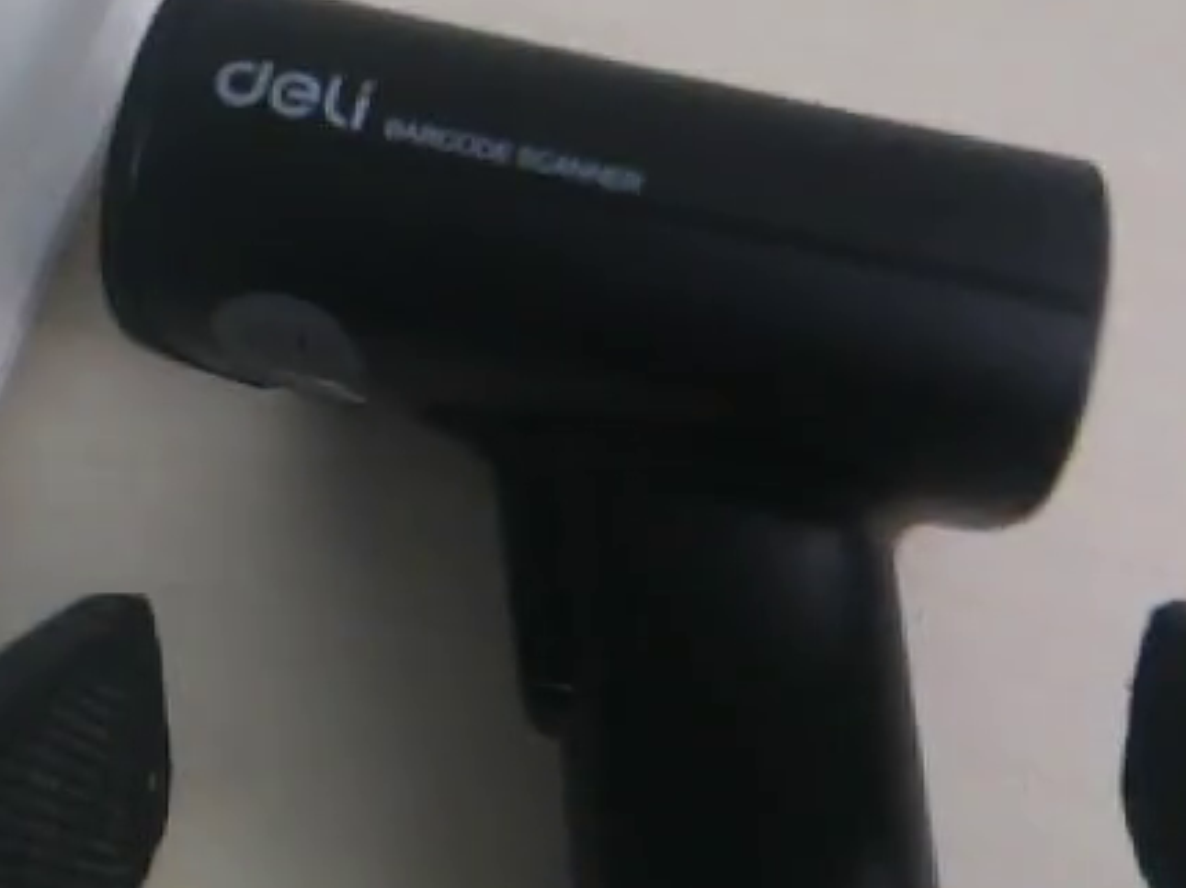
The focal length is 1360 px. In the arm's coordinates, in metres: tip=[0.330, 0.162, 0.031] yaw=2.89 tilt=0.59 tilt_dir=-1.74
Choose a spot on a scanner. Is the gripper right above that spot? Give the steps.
Scanner: at (619, 263)
Spot straight below the gripper: (643, 675)
Gap right in the picture ≈ -0.002 m
Gap up in the picture ≈ 0.039 m
Picture right, in the arm's axes = (cos(yaw), sin(yaw)) = (cos(2.89), sin(2.89)) = (-0.969, 0.249)
Picture up, in the arm's axes = (-sin(yaw), cos(yaw)) = (-0.249, -0.969)
Move = gap right × picture right + gap up × picture up = -0.002 × (-0.969, 0.249) + 0.039 × (-0.249, -0.969) = (-0.008, -0.038) m
Target = tip + move = (0.330, 0.162) + (-0.008, -0.038) = (0.322, 0.124) m
Distance to move = √((-0.008)² + (-0.038)²) = 0.039 m
Lined up (within 0.02 m)? 0.039 ≥ 0.02, so no
